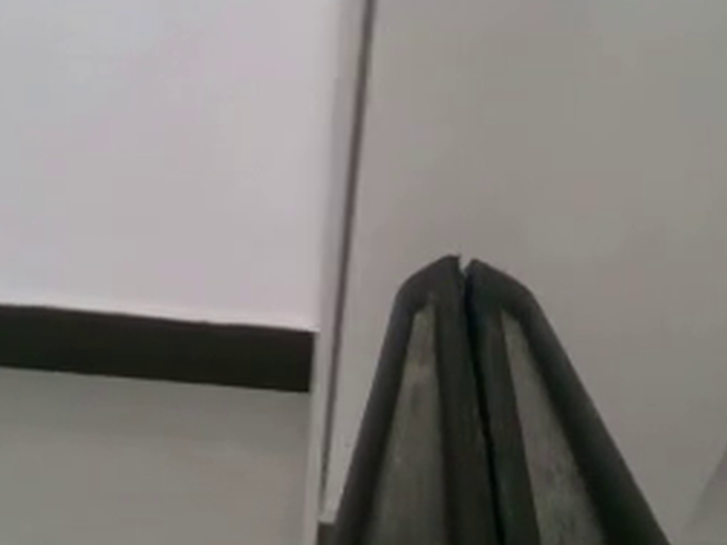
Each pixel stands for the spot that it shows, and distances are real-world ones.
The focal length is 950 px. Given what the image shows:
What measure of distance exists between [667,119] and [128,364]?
1.547ft

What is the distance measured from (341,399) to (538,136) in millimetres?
162

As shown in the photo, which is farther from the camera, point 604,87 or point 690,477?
point 690,477

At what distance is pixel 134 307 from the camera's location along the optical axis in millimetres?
695

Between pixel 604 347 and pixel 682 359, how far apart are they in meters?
0.039

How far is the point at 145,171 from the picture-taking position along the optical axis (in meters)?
0.639

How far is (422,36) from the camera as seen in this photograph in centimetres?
35.5

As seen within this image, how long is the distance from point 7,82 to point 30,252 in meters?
0.125

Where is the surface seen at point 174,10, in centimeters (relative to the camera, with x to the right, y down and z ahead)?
(-11.5, -15.9, 58.3)

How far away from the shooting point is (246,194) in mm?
648

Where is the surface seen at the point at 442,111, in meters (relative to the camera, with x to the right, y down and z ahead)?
(0.031, -0.063, 0.373)

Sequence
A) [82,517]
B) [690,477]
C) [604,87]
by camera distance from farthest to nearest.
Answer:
[82,517], [690,477], [604,87]

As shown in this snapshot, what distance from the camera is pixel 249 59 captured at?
598 millimetres

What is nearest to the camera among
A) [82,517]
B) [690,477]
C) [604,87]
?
[604,87]

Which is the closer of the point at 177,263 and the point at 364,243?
the point at 364,243

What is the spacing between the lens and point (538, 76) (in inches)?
14.41

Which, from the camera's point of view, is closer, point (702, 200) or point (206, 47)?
point (702, 200)

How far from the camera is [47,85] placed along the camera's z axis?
1.997 feet

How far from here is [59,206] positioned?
65.3 cm

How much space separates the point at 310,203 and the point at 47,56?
0.625 feet

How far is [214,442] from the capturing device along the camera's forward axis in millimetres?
680

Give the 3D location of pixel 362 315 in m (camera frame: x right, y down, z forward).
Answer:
(-0.001, 0.020, 0.429)

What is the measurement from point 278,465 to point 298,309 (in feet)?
0.377
